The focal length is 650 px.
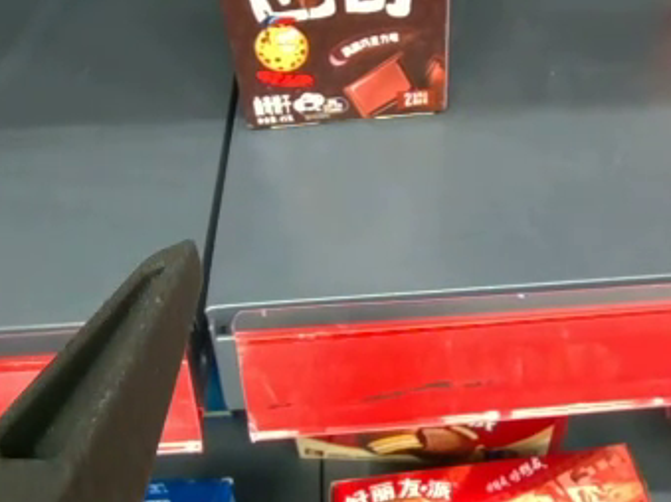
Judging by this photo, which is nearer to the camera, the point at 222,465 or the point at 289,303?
the point at 289,303

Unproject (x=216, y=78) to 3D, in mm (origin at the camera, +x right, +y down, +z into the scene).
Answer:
(-56, -83, 327)

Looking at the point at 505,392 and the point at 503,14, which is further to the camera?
the point at 503,14

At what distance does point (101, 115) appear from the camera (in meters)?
0.310

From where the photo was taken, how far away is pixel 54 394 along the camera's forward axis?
0.086 meters

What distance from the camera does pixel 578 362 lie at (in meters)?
0.209

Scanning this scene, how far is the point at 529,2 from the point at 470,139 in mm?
147

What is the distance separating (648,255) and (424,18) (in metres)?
0.124

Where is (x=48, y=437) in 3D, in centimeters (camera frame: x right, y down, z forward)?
(-3.4, 2.3, 8.1)

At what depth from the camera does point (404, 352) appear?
8.20 inches

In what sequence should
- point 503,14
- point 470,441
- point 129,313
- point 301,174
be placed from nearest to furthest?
point 129,313
point 301,174
point 503,14
point 470,441

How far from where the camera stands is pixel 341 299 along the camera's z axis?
21.0 cm

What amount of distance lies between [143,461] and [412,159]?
190mm

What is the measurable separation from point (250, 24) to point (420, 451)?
0.435 metres

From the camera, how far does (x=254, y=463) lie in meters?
0.636

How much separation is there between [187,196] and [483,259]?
0.383 ft

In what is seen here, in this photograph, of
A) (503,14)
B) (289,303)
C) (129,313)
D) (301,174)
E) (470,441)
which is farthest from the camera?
(470,441)

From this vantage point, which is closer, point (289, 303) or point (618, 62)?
point (289, 303)

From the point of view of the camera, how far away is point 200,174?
268 millimetres

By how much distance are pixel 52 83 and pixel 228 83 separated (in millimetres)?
89

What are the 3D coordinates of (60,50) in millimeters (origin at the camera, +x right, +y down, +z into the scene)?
(-143, -105, 365)

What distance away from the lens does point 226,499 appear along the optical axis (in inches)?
19.12

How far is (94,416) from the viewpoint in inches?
3.25
